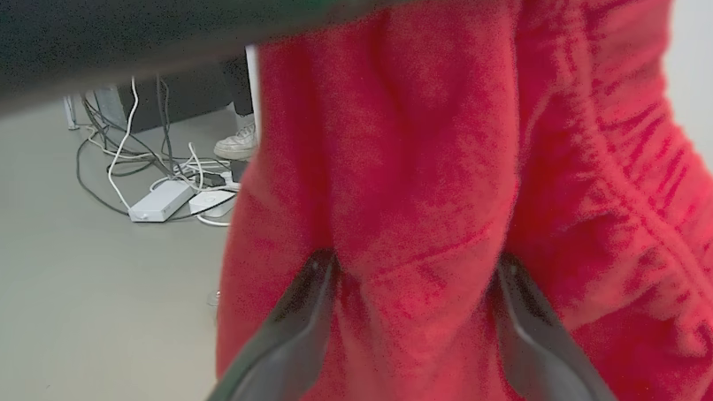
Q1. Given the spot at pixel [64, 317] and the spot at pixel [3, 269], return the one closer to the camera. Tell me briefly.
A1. The spot at pixel [64, 317], it seems.

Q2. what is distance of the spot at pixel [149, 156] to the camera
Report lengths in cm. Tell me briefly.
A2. Around 151.4 centimeters.

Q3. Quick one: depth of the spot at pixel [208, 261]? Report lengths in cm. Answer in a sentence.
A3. I'd say 99.1 centimeters.

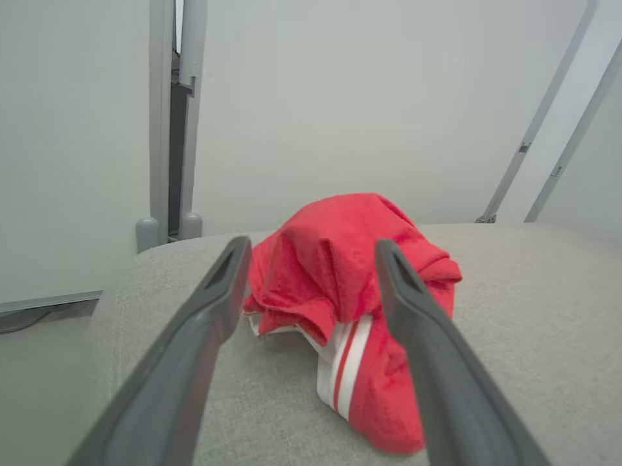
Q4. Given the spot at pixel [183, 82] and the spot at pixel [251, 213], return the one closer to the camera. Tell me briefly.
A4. The spot at pixel [183, 82], it seems.

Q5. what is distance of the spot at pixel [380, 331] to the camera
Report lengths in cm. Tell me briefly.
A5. Around 19.5 centimeters.

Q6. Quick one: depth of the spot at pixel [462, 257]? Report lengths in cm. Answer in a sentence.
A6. I'd say 41.5 centimeters.

